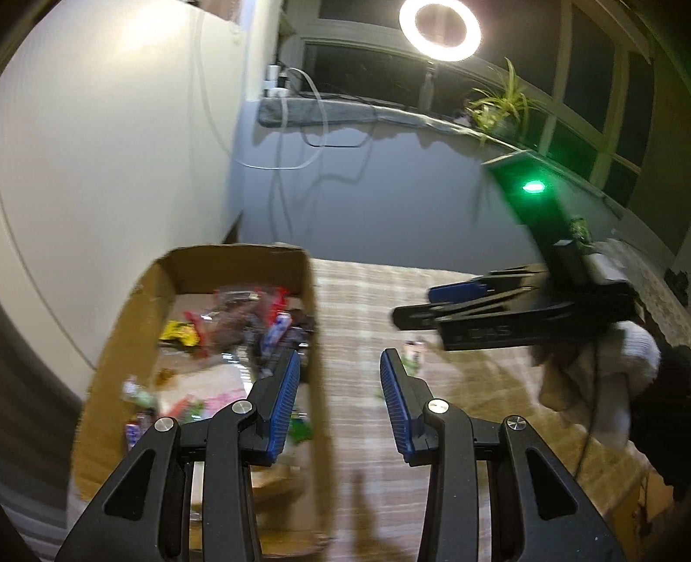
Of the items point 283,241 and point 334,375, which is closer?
point 334,375

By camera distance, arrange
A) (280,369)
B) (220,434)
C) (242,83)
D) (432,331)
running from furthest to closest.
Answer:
(242,83)
(432,331)
(280,369)
(220,434)

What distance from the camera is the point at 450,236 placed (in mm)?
807

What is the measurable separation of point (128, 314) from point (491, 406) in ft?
1.160

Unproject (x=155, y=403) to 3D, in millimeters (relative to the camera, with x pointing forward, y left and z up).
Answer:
(155, 149, -96)

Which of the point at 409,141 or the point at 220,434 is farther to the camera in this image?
the point at 409,141

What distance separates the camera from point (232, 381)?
164 millimetres

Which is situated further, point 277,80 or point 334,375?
point 277,80

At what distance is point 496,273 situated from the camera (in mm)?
207

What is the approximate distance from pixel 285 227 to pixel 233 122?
35.1 cm

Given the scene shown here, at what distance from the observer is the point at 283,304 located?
26.8cm

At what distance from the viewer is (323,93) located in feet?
3.539

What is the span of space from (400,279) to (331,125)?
0.470m

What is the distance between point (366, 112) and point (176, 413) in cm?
68.8

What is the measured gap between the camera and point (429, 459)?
6.5 centimetres

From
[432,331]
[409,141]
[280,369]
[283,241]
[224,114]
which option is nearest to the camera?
[280,369]

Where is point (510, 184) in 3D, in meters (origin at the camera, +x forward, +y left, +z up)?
(0.114, -0.086, 0.051)

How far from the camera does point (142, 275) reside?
0.208 m

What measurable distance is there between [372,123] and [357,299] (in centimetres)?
50.9

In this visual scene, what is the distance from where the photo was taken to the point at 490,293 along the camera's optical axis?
7.84 inches

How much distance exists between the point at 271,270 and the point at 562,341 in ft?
0.859

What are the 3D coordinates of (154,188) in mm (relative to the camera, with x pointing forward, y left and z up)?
(280, 259, 128)

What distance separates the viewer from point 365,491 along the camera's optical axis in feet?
0.496
